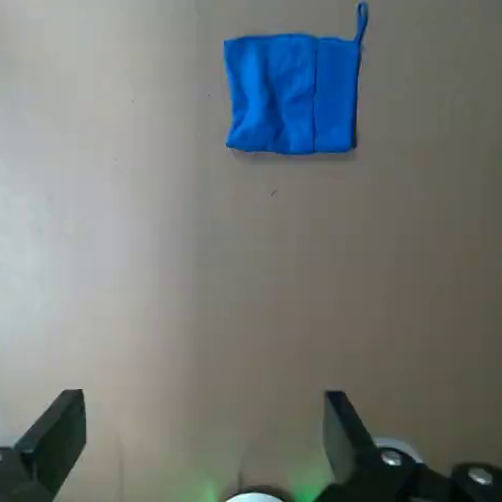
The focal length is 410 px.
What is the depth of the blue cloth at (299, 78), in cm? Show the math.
Physical size ≈ 16.7 cm
Opposite edges: (229, 80), (356, 77)
Size in the image = √((356 − 229)² + (80 − 77)²) = 127 px
Depth = focal length × physical size / size in the image = 410 × 16.7 / 127 = 53.9 cm
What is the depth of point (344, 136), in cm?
54.1
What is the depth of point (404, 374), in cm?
63.4
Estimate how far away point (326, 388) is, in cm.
64.3
